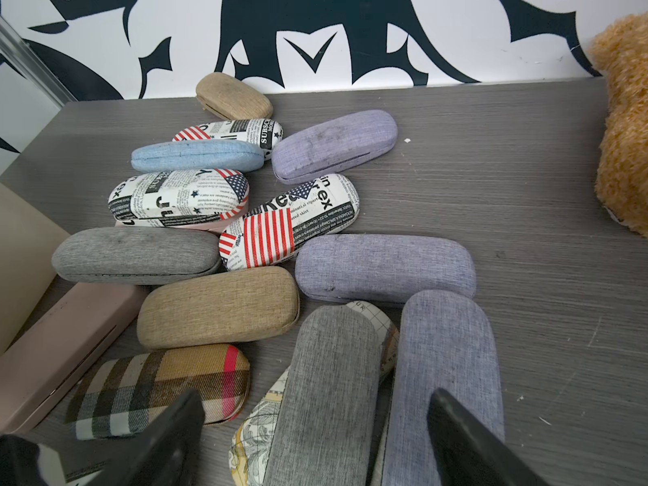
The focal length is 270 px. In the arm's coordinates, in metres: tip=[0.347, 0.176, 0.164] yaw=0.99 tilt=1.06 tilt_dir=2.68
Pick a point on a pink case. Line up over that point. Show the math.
Pink case: at (58, 349)
Spot straight below the gripper: (349, 417)
Offset right in the picture ≈ -0.282 m
Offset up in the picture ≈ 0.056 m
Picture right, in the arm's axes = (cos(yaw), sin(yaw)) = (cos(0.99), sin(0.99)) = (0.549, 0.836)
Picture up, in the arm's axes = (-sin(yaw), cos(yaw)) = (-0.836, 0.549)
Move = offset right × picture right + offset up × picture up = -0.282 × (0.549, 0.836) + 0.056 × (-0.836, 0.549) = (-0.202, -0.205) m
Goal = tip + move = (0.347, 0.176) + (-0.202, -0.205) = (0.145, -0.029) m
Distance to move = √((-0.202)² + (-0.205)²) = 0.288 m
Already lined up (within 0.02 m)? 0.288 ≥ 0.02, so no
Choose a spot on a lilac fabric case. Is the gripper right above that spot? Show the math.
Lilac fabric case: at (342, 143)
Spot straight below the gripper: (349, 417)
Offset right in the picture ≈ 0.004 m
Offset up in the picture ≈ 0.260 m
Picture right, in the arm's axes = (cos(yaw), sin(yaw)) = (cos(0.99), sin(0.99)) = (0.549, 0.836)
Picture up, in the arm's axes = (-sin(yaw), cos(yaw)) = (-0.836, 0.549)
Move = offset right × picture right + offset up × picture up = 0.004 × (0.549, 0.836) + 0.260 × (-0.836, 0.549) = (-0.215, 0.146) m
Goal = tip + move = (0.347, 0.176) + (-0.215, 0.146) = (0.132, 0.322) m
Distance to move = √((-0.215)² + 0.146²) = 0.260 m
Lined up (within 0.02 m)? 0.260 ≥ 0.02, so no
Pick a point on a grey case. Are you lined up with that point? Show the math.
Grey case: at (147, 256)
Spot straight below the gripper: (349, 417)
Offset right in the picture ≈ -0.193 m
Offset up in the picture ≈ 0.130 m
Picture right, in the arm's axes = (cos(yaw), sin(yaw)) = (cos(0.99), sin(0.99)) = (0.549, 0.836)
Picture up, in the arm's axes = (-sin(yaw), cos(yaw)) = (-0.836, 0.549)
Move = offset right × picture right + offset up × picture up = -0.193 × (0.549, 0.836) + 0.130 × (-0.836, 0.549) = (-0.215, -0.090) m
Goal = tip + move = (0.347, 0.176) + (-0.215, -0.090) = (0.132, 0.086) m
Distance to move = √((-0.215)² + (-0.090)²) = 0.233 m
Lined up (within 0.02 m)? 0.233 ≥ 0.02, so no
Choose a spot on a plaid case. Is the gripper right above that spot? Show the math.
Plaid case: at (123, 394)
Spot straight below the gripper: (349, 417)
Offset right in the picture ≈ -0.187 m
Offset up in the picture ≈ 0.017 m
Picture right, in the arm's axes = (cos(yaw), sin(yaw)) = (cos(0.99), sin(0.99)) = (0.549, 0.836)
Picture up, in the arm's axes = (-sin(yaw), cos(yaw)) = (-0.836, 0.549)
Move = offset right × picture right + offset up × picture up = -0.187 × (0.549, 0.836) + 0.017 × (-0.836, 0.549) = (-0.117, -0.147) m
Goal = tip + move = (0.347, 0.176) + (-0.117, -0.147) = (0.230, 0.029) m
Distance to move = √((-0.117)² + (-0.147)²) = 0.188 m
Lined up (within 0.02 m)? 0.188 ≥ 0.02, so no
